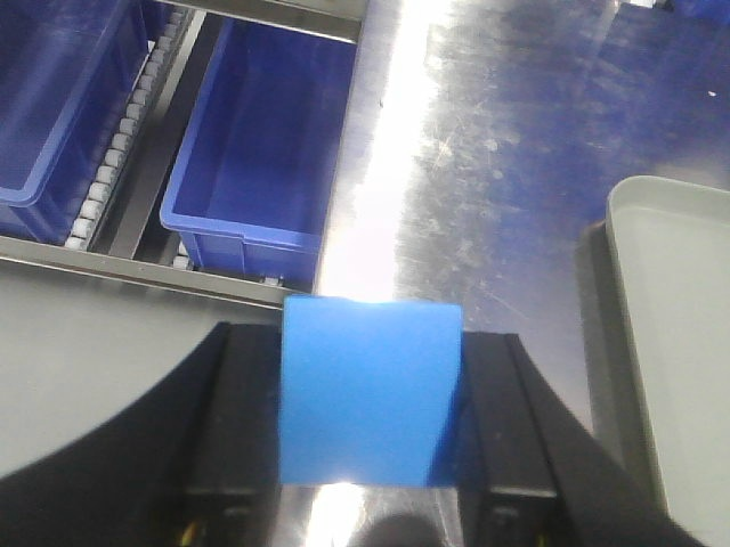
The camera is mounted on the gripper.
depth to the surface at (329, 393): 4.0 inches
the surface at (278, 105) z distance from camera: 42.9 inches
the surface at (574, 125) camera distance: 14.4 inches
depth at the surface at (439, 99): 14.2 inches
